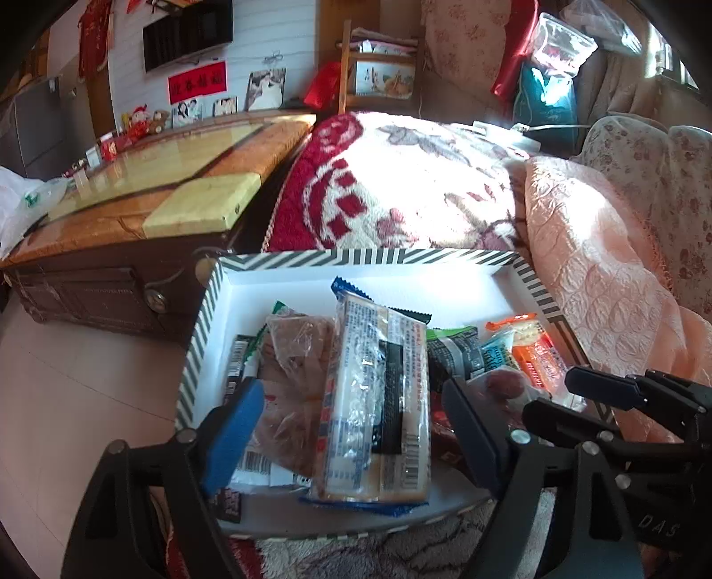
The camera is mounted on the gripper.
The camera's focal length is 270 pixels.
[request] Which is farther out, the surface at (549,388) or the long cracker pack at (378,401)?
[reply] the surface at (549,388)
[request] More than 0.069 m between the camera and the surface at (383,390)?
[reply] yes
[request] Depth estimate for the surface at (510,289), please.
[reply] approx. 0.275 m
[request] How much more depth does the surface at (387,185) have than the surface at (251,348)?
[reply] approx. 0.095 m
[request] Which one is more distant from the lens: the surface at (461,356) or the surface at (328,261)?
[reply] the surface at (328,261)
[request] Please determine how far apart the long cracker pack at (378,401) and the surface at (251,348) are.
[reply] approx. 0.119 m
